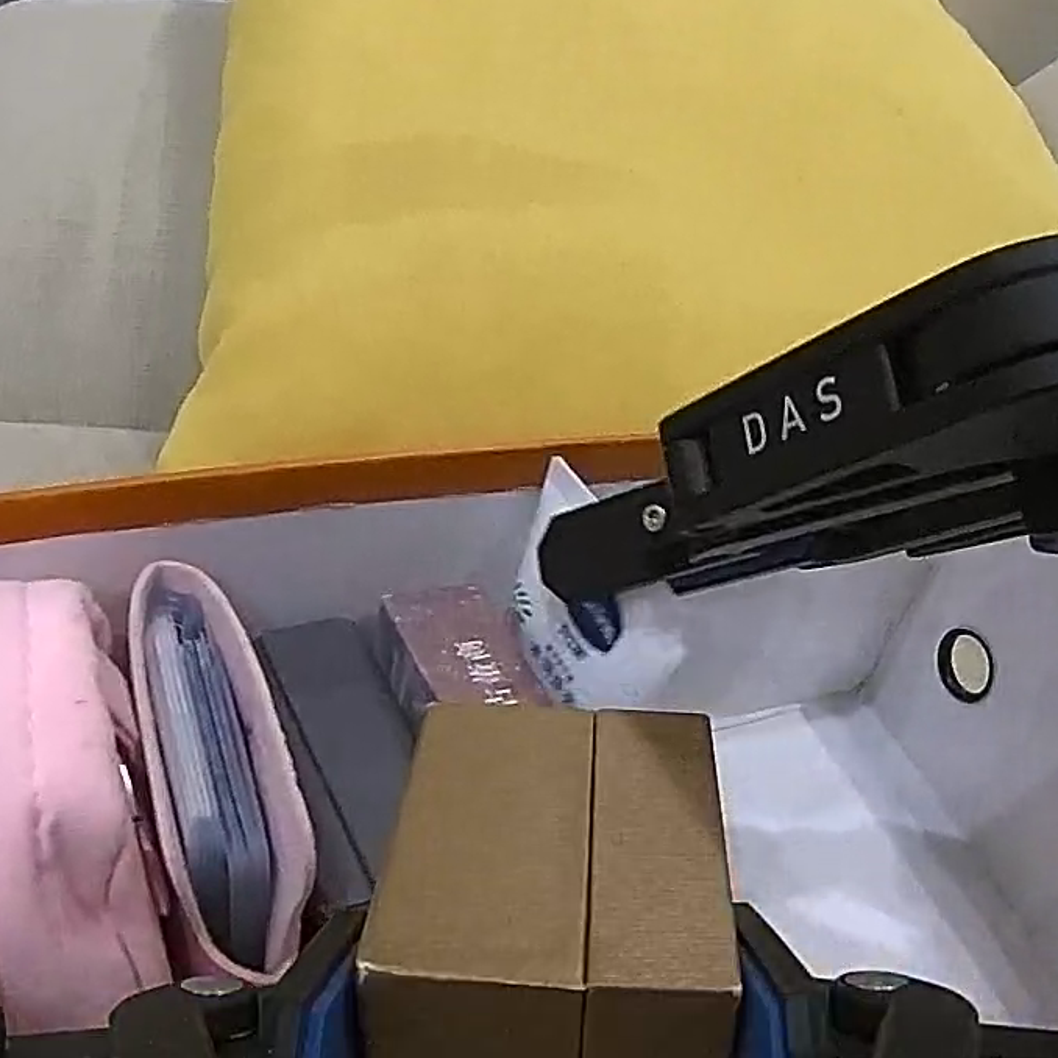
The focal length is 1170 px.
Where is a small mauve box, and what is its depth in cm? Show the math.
Position in the image: (451, 645)
Endpoints: (380, 668), (519, 639)
Size in pixels = sqrt((519 - 380)^2 + (668 - 639)^2) = 142 px
Actual size ≈ 3.1 cm
Distance from the camera = focal length * actual size / size in pixels = 1170 * 3.1 / 142 = 25.5 cm
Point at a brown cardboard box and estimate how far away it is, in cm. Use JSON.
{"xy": [551, 958], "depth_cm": 11.8}
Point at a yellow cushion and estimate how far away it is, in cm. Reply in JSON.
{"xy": [590, 144], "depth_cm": 40.5}
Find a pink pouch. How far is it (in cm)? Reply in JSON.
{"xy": [42, 799], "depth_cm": 17.1}
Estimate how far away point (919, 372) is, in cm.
14.2
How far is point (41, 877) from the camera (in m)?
0.173
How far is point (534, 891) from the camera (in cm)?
12.7
